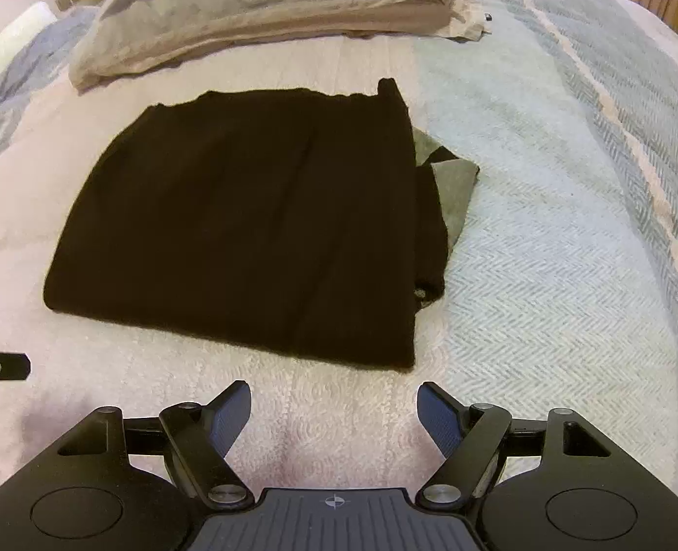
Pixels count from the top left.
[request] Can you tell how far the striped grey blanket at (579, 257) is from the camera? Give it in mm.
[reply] About 251 mm
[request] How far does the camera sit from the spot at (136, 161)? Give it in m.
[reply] About 0.351 m
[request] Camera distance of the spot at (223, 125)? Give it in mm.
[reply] About 352 mm
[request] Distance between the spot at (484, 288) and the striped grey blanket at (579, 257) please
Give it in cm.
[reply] About 9.7 cm
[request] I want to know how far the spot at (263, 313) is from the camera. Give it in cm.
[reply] About 25.4 cm
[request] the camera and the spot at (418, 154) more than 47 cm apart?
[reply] No
